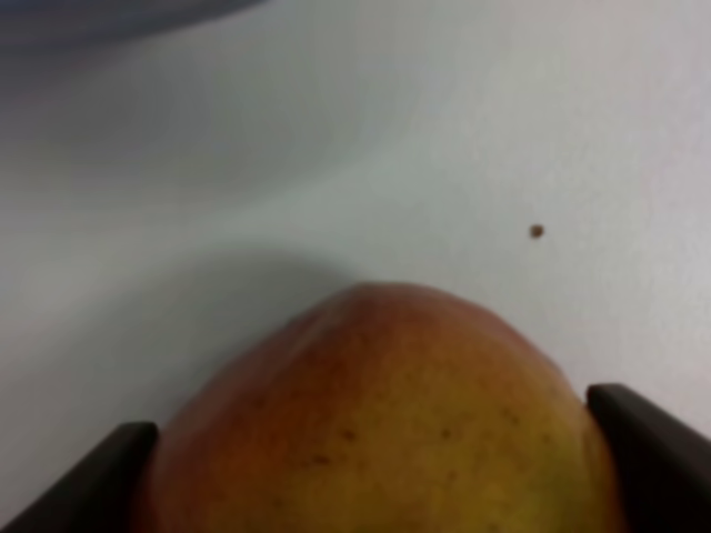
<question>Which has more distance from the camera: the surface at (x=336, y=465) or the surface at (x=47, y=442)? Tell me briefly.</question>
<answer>The surface at (x=47, y=442), I'd say.</answer>
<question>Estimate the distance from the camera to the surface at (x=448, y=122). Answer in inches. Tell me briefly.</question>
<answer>Close to 5.2 inches.</answer>
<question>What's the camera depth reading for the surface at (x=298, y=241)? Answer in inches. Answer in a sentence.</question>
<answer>The depth is 5.2 inches.</answer>
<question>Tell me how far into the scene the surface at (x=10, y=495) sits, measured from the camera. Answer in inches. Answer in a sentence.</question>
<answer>The depth is 4.9 inches.</answer>
